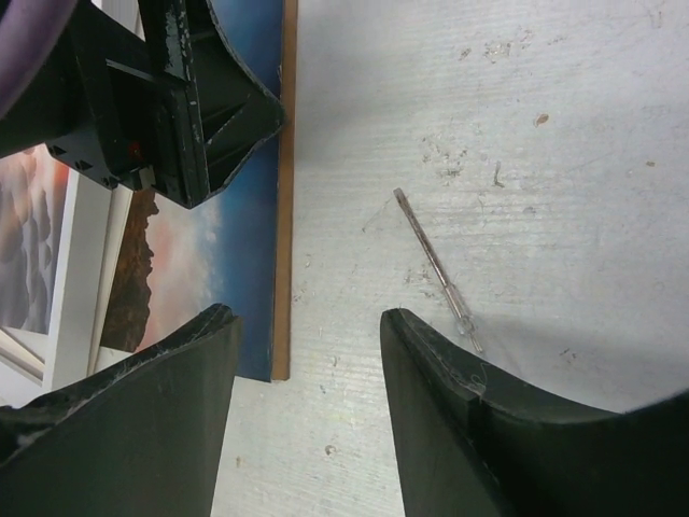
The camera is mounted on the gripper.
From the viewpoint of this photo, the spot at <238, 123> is 8.3 in away.
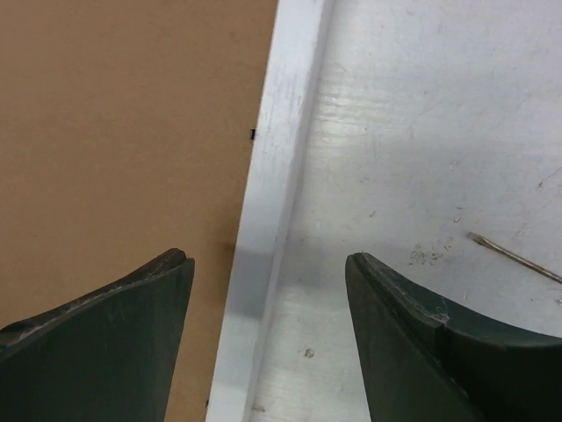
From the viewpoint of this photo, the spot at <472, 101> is 6.4 in away.
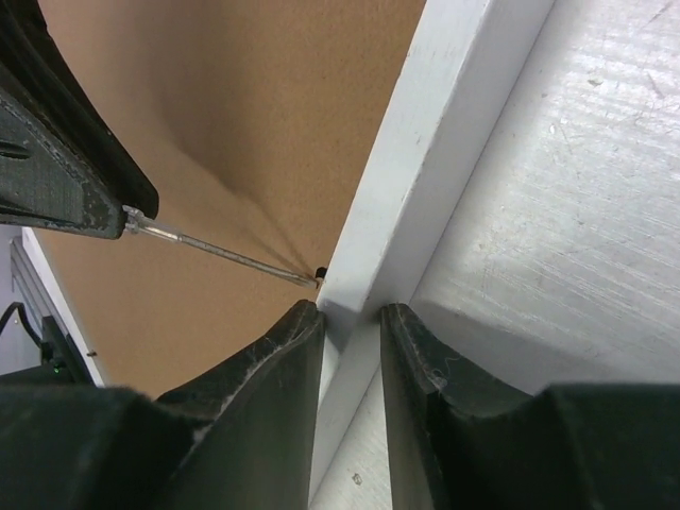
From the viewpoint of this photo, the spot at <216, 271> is 8.7 in away.
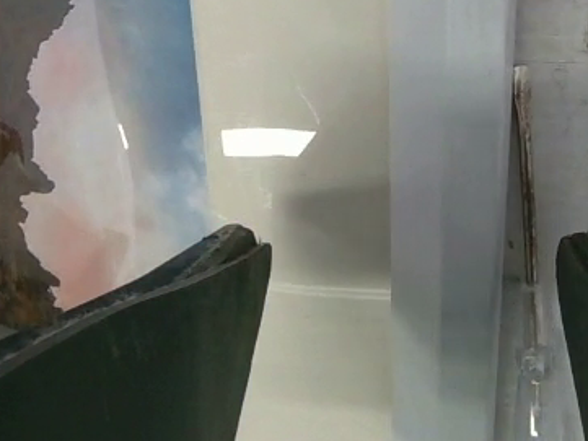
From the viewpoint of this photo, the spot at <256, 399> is 8.0 in away.
